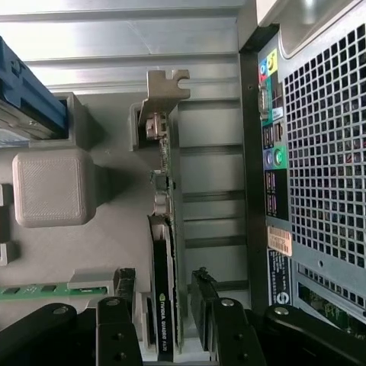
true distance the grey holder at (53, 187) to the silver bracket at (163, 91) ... 6.2 cm.
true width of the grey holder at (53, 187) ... 3.0 cm.
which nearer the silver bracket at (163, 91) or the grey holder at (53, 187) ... The grey holder.
